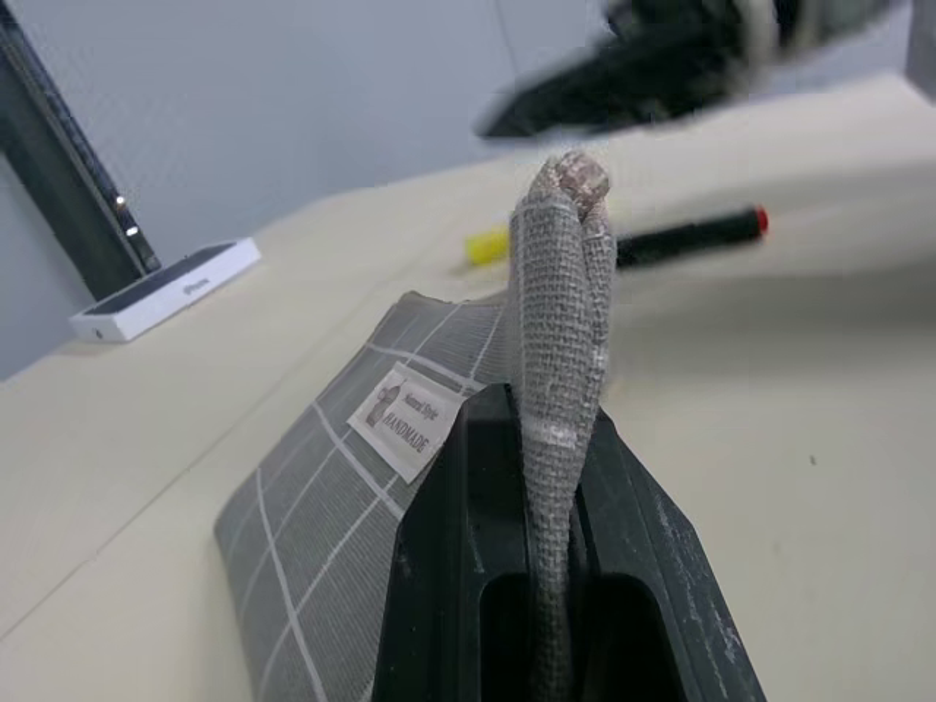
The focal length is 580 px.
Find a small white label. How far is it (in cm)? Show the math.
Pixel: (407, 416)
Opposite edges: (379, 453), (435, 384)
Span in pixels = √((435 - 379)² + (453 - 384)²) = 89 px
Physical span ≈ 2.4 cm
Distance from the camera = focal length × physical span / span in pixels = 580 × 2.4 / 89 = 15.6 cm
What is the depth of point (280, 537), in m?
0.174
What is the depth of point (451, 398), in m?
0.142
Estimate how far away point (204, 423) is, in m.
0.340
